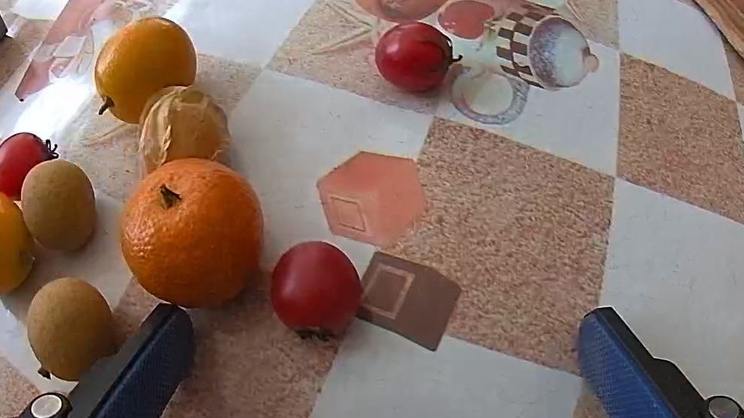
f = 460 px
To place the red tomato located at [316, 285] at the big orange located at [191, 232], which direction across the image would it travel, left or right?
Left

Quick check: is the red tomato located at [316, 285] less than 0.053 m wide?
Yes

